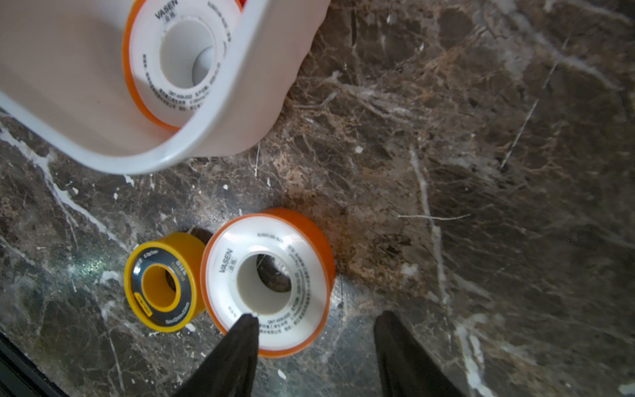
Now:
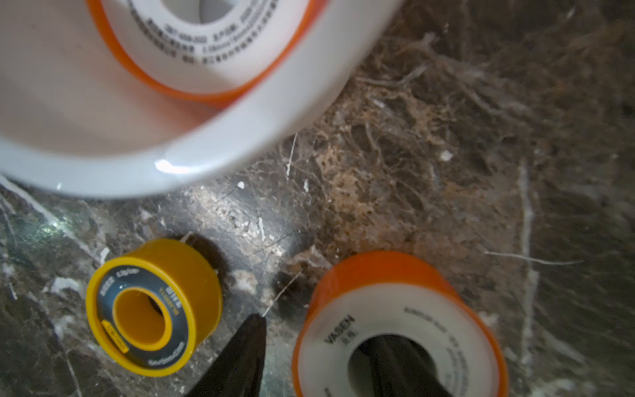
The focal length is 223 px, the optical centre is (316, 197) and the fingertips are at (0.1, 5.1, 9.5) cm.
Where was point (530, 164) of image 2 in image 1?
[417, 148]
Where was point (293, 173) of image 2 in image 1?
[259, 174]
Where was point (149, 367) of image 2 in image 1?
[166, 325]
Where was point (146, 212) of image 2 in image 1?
[163, 214]
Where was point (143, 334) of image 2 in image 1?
[161, 300]
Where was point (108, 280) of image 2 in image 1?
[138, 261]
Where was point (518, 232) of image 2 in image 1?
[418, 198]
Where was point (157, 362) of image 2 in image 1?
[171, 320]
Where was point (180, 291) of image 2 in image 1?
[185, 262]
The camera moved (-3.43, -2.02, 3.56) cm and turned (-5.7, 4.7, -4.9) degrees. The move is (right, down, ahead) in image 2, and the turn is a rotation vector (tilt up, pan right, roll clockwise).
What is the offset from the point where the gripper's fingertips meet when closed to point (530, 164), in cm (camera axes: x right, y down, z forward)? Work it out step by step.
Same point in image 1: (417, 148)
Lens distortion: small
Without the rotation = (417, 148) rotated by (5.7, -4.7, 4.9) degrees = (403, 134)
Disparity in x = 403 - 530 = -127 px
Pixels from centre = 403 - 316 = 87 px
Depth = (focal length × move right - pixels from centre × move ahead) / disparity = (223 × (-3.43) - 87 × 3.56) / (-127) = (-764.89 - 309.72) / (-127) = -1074.61 / (-127) = 8.5 cm
Right of the camera = (x - centre x) × depth / focal length = (530 - 316) × 8.5 / 223 = 8.2 cm
Down from the camera = (y - centre y) × depth / focal length = (164 - 197) × 8.5 / 223 = -1.3 cm
Offset = (right, down, depth) - fingertips = (8.2, -1.3, 8.5) - (0.1, 5.1, 9.5) = (8.1, -6.4, -1.0) cm
If I closed now, would that point be between the fingertips? no
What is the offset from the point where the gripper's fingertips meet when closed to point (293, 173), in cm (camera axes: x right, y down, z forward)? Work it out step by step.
Same point in image 1: (259, 174)
Lens distortion: small
Without the rotation = (259, 174) rotated by (5.7, -4.7, 4.9) degrees = (241, 145)
Disparity in x = 241 - 293 = -52 px
Pixels from centre = 241 - 316 = -75 px
Depth = (focal length × move right - pixels from centre × move ahead) / disparity = (223 × (-3.43) - (-75) × 3.56) / (-52) = (-764.89 - (-267)) / (-52) = -497.89 / (-52) = 9.6 cm
Right of the camera = (x - centre x) × depth / focal length = (293 - 316) × 9.6 / 223 = -1.0 cm
Down from the camera = (y - centre y) × depth / focal length = (173 - 197) × 9.6 / 223 = -1.0 cm
Offset = (right, down, depth) - fingertips = (-1.0, -1.0, 9.6) - (0.1, 5.1, 9.5) = (-1.1, -6.1, 0.1) cm
If I closed now, would that point be between the fingertips? no
